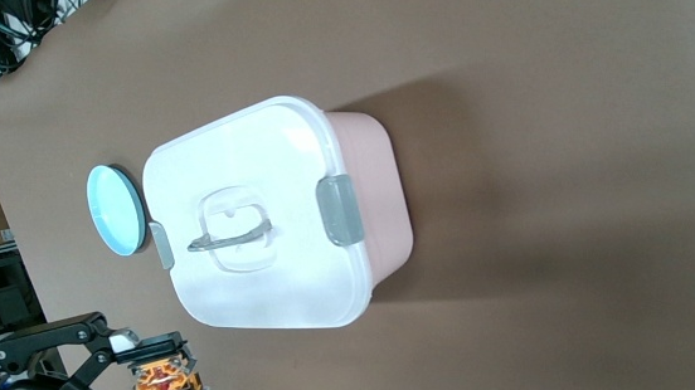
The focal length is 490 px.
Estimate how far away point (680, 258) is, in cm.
44.2
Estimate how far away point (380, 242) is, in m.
0.51
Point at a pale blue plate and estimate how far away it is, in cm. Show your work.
Position in the image: (115, 201)
Opposite edges: (99, 166), (133, 252)
Apparent size = √((133 - 99)² + (252 - 166)²) = 92 px
True size ≈ 17.9 cm
Depth = focal length × true size / apparent size = 490 × 17.9 / 92 = 95.3 cm
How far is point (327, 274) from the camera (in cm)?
48.4
